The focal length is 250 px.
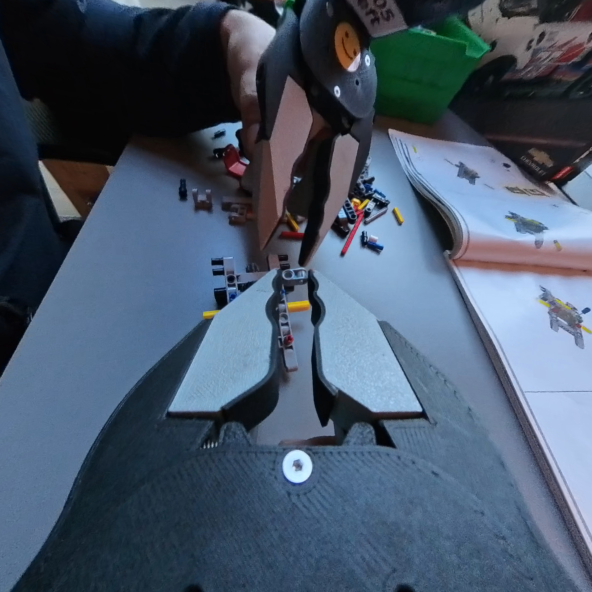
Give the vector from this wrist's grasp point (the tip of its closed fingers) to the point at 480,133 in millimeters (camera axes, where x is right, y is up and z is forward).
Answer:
(326, 273, 285)

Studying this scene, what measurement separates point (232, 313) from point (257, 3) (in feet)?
2.469

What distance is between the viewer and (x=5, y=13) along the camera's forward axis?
21.3 cm

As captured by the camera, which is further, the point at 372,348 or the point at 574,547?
the point at 574,547

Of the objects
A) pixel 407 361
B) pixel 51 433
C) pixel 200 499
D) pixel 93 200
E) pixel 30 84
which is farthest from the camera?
pixel 93 200

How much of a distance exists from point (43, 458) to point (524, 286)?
38.2cm

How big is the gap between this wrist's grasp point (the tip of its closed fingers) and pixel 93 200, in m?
1.102

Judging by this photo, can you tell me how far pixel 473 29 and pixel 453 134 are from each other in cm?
17.8

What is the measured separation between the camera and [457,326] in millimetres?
212

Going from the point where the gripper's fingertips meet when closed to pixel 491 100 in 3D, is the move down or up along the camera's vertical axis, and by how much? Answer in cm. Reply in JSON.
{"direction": "up", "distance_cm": 31.1}

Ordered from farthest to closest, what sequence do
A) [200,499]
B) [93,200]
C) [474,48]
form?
[93,200], [474,48], [200,499]

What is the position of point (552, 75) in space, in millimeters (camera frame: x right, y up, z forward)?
(354, 305, 343)

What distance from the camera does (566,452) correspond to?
0.541ft

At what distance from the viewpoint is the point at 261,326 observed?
3.61 inches

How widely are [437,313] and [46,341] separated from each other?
0.287 m

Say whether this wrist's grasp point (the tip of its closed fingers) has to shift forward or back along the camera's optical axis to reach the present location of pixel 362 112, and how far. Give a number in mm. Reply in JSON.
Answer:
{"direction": "forward", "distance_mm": 28}

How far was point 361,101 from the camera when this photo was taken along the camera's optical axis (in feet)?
0.585

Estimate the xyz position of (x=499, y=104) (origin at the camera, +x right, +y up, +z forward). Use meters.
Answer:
(0.332, 0.313, 0.405)

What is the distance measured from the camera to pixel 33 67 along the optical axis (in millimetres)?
244

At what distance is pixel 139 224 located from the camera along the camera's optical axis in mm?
217

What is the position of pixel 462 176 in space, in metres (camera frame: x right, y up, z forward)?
(0.228, 0.163, 0.340)

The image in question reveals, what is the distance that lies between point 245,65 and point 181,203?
123mm

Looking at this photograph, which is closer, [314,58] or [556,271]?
[314,58]

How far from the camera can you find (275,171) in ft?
0.491

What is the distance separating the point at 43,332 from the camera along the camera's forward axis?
15.9cm

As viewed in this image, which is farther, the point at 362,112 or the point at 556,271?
the point at 556,271

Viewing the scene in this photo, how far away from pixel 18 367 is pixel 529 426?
329 mm
